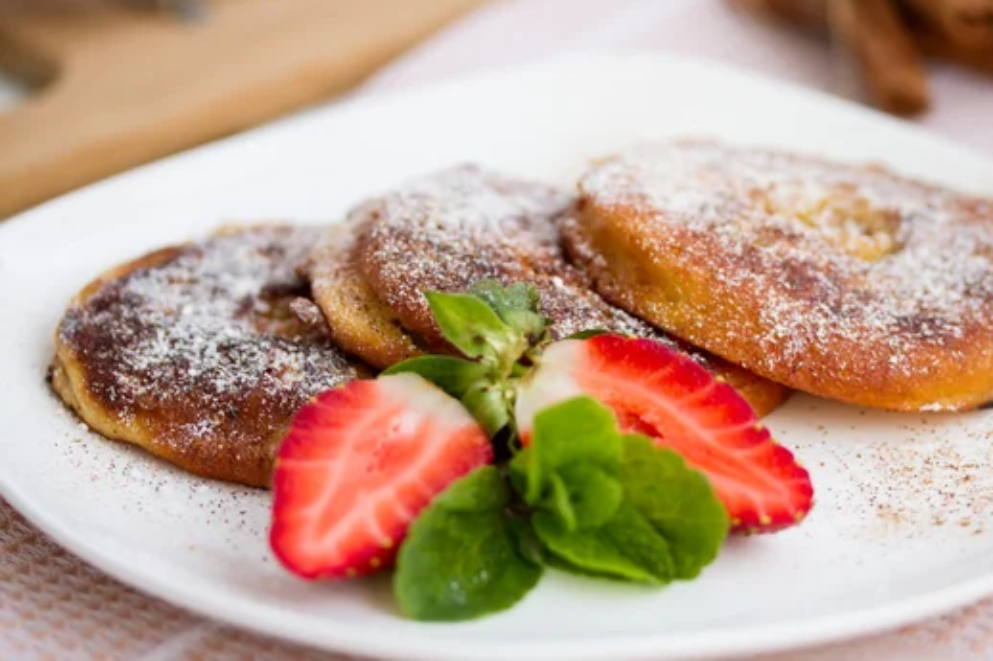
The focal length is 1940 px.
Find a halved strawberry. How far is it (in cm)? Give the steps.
Location: (677, 422)
Endpoints: (547, 349), (808, 499)
Apparent size = √((808 − 547)² + (499 − 349)²) = 301 px
Physical size ≈ 4.1 cm
Depth = focal length × physical size / apparent size = 1940 × 4.1 / 301 = 26.4 cm
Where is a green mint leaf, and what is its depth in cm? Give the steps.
Location: (643, 522)
Endpoints: (543, 545), (719, 502)
Apparent size = √((719 − 543)² + (545 − 502)²) = 181 px
Physical size ≈ 2.4 cm
Depth = focal length × physical size / apparent size = 1940 × 2.4 / 181 = 25.7 cm
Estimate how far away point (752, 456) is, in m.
0.263
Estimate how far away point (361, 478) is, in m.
0.253
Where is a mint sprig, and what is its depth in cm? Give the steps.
Location: (543, 481)
Endpoints: (428, 294), (635, 581)
Apparent size = √((635 − 428)² + (581 − 294)²) = 354 px
Physical size ≈ 4.7 cm
Depth = focal length × physical size / apparent size = 1940 × 4.7 / 354 = 25.8 cm
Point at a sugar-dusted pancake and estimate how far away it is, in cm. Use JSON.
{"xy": [825, 273], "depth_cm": 30.5}
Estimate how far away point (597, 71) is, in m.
0.400
